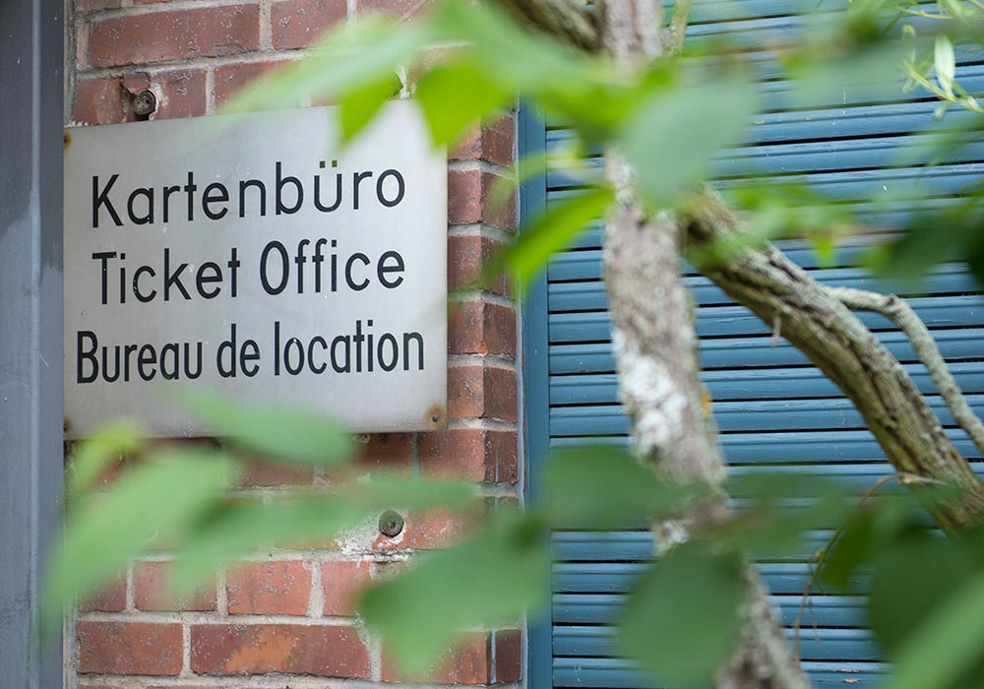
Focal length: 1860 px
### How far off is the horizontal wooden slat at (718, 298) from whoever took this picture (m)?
2.707 meters

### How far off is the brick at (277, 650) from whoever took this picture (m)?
2.570 meters

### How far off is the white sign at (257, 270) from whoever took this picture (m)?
2.594 meters

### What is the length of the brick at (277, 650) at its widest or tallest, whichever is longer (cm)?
24.5 centimeters

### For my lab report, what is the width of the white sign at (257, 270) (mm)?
530 millimeters

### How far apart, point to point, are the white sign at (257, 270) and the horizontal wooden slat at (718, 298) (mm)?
668 millimeters

